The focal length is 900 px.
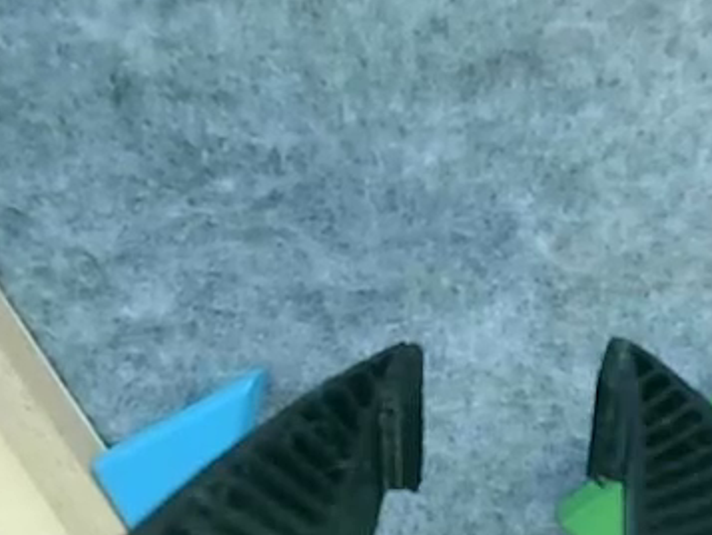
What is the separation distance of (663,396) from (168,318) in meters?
0.088

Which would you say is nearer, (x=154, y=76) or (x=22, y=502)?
(x=154, y=76)

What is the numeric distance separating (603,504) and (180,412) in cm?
7.3

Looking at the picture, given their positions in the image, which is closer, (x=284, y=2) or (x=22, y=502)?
(x=284, y=2)

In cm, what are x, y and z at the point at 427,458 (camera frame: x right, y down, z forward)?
(1.2, 3.3, 15.7)

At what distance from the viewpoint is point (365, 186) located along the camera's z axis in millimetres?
148

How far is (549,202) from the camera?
141 millimetres

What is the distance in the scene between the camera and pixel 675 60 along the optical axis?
13.2 cm

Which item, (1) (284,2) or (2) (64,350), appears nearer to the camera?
(1) (284,2)

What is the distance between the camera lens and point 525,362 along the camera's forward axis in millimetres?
149

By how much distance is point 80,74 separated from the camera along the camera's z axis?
156mm

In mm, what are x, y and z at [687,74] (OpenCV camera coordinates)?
(51, -29, 132)

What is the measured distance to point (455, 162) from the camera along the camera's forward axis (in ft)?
0.471

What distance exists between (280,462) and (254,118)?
0.067 meters

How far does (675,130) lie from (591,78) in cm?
1.5

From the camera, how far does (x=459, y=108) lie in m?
0.141

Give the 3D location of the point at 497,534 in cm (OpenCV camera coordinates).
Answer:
(2.4, 4.6, 15.7)

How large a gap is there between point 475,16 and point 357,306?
52 mm

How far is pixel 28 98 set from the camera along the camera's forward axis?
15.9cm

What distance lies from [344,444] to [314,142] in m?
0.059

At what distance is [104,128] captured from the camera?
15.7cm
